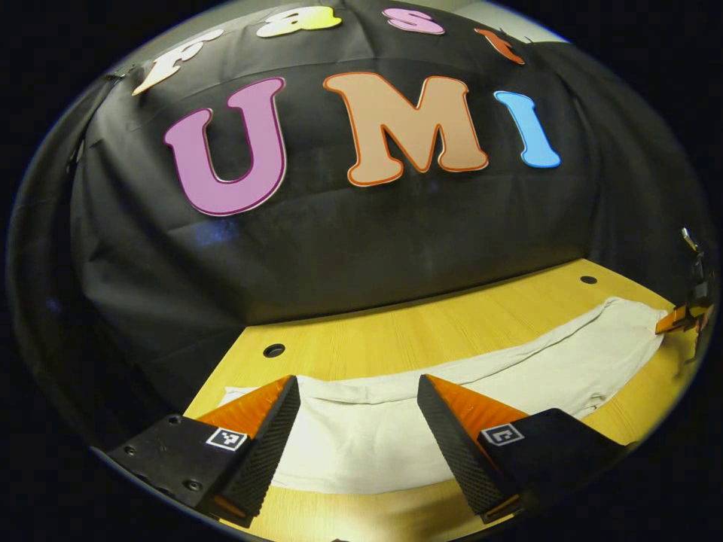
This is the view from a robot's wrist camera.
the point at column 415, row 312 range from camera:
55.3 cm
lens-to-table at column 404, row 331 distance:
48.3 cm
viewer distance to the point at column 540, row 193:
47.2 cm
the point at column 478, row 384 observed depth:
28.2 cm
the point at column 410, row 121 distance from viewpoint:
39.0 cm
Euclidean distance the point at column 415, row 312 to the table at column 404, row 331:
8.6 cm
